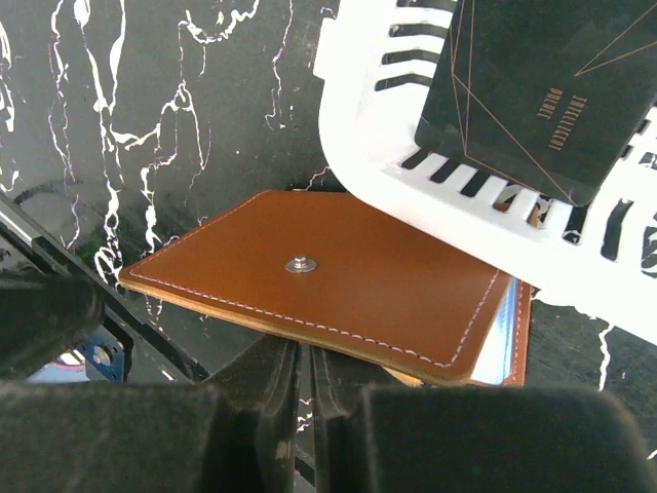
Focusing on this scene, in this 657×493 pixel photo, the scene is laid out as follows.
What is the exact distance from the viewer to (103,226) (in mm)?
288

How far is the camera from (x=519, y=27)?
0.118 m

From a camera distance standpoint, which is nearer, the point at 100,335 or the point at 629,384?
the point at 629,384

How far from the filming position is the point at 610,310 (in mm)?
106

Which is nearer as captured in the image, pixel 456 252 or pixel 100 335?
pixel 456 252

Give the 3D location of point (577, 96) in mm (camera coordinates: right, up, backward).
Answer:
(65, 39, -118)

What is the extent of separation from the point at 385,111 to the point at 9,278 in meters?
0.108

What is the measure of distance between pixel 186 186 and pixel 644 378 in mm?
210

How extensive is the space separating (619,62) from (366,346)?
0.093m

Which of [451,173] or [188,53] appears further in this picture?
[188,53]

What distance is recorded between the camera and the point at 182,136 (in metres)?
0.215

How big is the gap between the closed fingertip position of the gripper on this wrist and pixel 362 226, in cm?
3.4

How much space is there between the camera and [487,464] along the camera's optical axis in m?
0.031

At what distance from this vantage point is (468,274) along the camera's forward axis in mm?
119

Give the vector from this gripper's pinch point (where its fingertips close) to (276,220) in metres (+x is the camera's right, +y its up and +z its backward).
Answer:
(-0.010, 0.030, -0.009)

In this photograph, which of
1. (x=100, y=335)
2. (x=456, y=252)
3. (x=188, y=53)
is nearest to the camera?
(x=456, y=252)

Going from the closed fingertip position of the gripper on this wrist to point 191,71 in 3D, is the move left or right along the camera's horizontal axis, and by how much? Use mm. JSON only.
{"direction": "left", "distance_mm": 53}

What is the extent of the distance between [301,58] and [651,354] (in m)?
0.157

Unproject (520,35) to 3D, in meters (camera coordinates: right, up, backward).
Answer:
(0.050, 0.055, -0.118)

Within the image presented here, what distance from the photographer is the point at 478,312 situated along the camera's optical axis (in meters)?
0.104

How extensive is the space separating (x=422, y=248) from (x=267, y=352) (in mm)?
60

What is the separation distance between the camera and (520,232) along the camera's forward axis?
114 mm

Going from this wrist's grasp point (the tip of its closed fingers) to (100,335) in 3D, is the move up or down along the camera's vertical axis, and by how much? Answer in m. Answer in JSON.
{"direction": "down", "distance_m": 0.054}

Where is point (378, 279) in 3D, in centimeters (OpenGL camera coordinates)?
(1.3, -0.9, -11.8)

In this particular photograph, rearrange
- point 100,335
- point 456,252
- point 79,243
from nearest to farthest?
point 456,252
point 79,243
point 100,335

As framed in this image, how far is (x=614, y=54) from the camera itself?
0.111 m

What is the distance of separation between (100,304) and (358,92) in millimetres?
86
